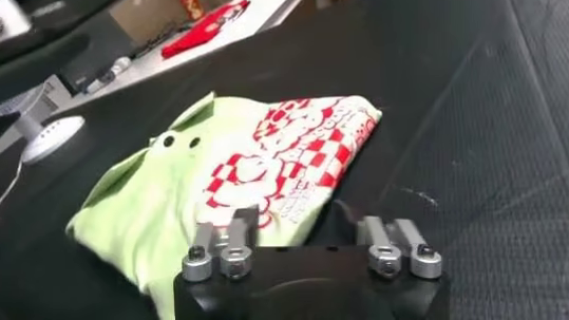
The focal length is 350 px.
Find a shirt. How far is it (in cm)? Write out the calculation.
Location: (165, 195)
Endpoints: (120, 272), (347, 96)
Size in pixels = √((347 − 120)² + (272 − 96)²) = 287 px
True size ≈ 23.8 cm
Depth = focal length × true size ÷ size in pixels = 350 × 23.8 ÷ 287 = 29.0 cm
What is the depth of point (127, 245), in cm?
27.6
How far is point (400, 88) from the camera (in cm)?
31.7
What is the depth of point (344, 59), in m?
0.421
